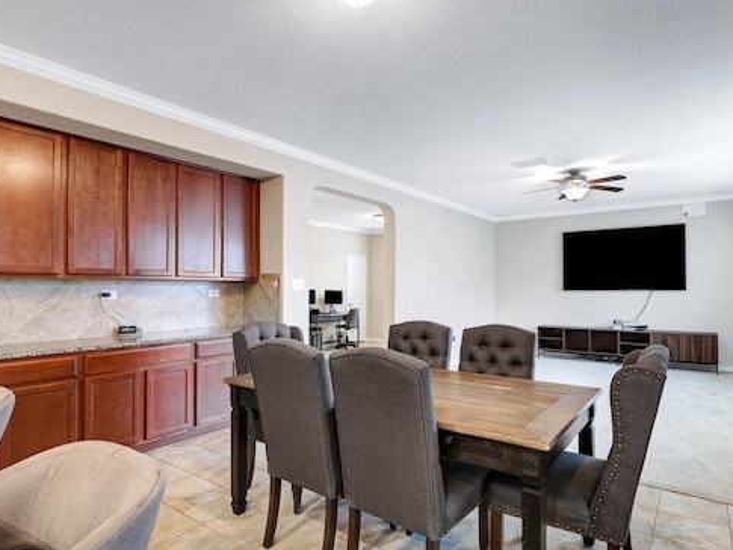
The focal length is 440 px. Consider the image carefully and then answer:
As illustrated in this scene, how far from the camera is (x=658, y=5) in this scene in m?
2.19

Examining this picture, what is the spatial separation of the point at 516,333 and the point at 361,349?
1504 mm

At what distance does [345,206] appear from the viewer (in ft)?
24.1

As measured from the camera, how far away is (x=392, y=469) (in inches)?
66.4

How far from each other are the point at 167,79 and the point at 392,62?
150 centimetres

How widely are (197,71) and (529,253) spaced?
22.5ft

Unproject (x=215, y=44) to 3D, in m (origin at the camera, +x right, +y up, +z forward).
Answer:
(-0.86, 1.32, 2.58)

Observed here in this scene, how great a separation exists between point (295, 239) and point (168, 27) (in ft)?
7.21

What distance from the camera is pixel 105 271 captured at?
3440 millimetres

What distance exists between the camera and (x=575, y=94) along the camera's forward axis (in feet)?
10.4

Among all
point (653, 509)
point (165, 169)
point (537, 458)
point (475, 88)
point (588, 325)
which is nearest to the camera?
point (537, 458)

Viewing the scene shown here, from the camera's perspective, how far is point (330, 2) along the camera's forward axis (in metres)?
2.20

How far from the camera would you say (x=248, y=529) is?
2.35m

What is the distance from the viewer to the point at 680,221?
687 centimetres

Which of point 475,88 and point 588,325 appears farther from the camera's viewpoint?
point 588,325

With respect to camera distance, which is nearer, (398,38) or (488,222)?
(398,38)

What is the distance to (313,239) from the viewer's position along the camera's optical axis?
9220mm

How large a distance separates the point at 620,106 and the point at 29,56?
401 centimetres

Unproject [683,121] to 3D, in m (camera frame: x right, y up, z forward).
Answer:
(2.66, 1.28, 3.65)

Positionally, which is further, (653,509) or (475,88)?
(475,88)

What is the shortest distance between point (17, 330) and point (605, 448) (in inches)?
178

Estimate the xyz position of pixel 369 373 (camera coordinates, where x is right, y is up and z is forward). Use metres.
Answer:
(0.01, -0.38, 1.67)

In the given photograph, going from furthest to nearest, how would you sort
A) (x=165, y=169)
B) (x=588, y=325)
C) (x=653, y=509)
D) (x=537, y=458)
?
(x=588, y=325) > (x=165, y=169) > (x=653, y=509) > (x=537, y=458)
